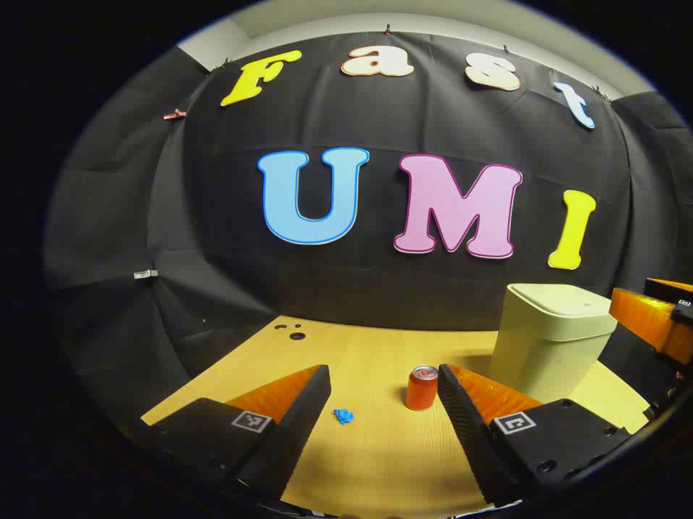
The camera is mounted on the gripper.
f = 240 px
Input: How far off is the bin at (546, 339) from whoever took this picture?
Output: approximately 20.8 cm
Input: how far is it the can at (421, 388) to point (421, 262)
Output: approximately 39.6 cm
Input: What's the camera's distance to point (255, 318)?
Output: approximately 81.1 cm
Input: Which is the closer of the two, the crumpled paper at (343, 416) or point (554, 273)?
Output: the crumpled paper at (343, 416)
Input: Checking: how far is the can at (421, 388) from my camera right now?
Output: approximately 34.6 cm
